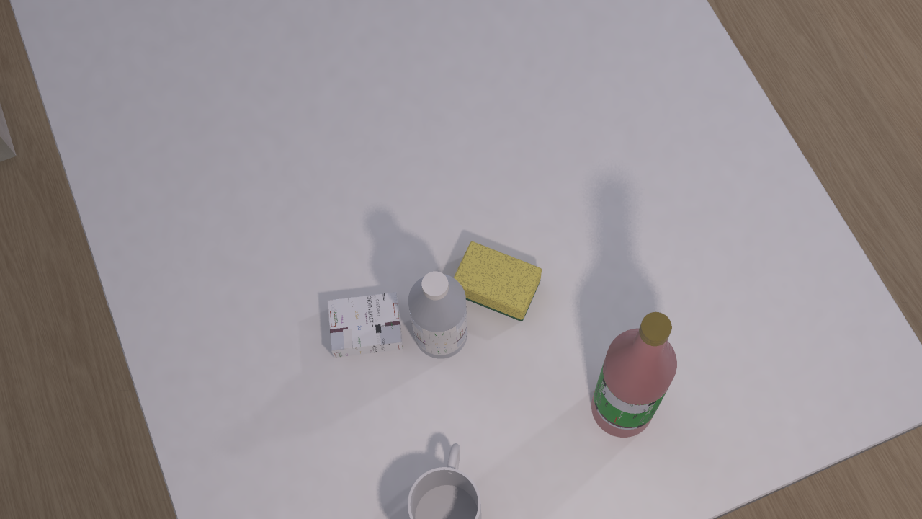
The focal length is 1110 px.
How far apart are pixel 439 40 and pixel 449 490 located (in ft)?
2.096

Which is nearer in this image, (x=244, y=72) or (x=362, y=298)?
(x=362, y=298)

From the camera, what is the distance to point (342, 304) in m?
1.390

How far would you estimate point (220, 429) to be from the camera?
1362 mm

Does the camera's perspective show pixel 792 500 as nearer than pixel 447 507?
No

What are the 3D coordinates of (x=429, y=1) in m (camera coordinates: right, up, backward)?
(-0.045, 0.373, -1.599)

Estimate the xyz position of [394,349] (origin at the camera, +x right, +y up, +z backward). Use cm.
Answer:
(-8.4, -11.4, -139.4)

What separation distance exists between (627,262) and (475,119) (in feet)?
0.953

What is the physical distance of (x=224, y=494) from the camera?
133.1cm

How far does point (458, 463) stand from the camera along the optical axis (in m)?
1.311

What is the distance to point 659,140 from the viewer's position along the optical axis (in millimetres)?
1503

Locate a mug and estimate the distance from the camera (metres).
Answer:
(445, 493), 1.321 metres

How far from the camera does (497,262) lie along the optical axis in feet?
4.584

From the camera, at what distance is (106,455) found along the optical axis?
81.94 inches

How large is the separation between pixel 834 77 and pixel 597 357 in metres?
1.266

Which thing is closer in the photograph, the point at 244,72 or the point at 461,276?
the point at 461,276

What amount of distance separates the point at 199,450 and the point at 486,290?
0.404 metres

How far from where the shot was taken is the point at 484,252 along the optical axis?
140.3 cm

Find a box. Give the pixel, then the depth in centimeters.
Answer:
(364, 324), 137.9 centimeters
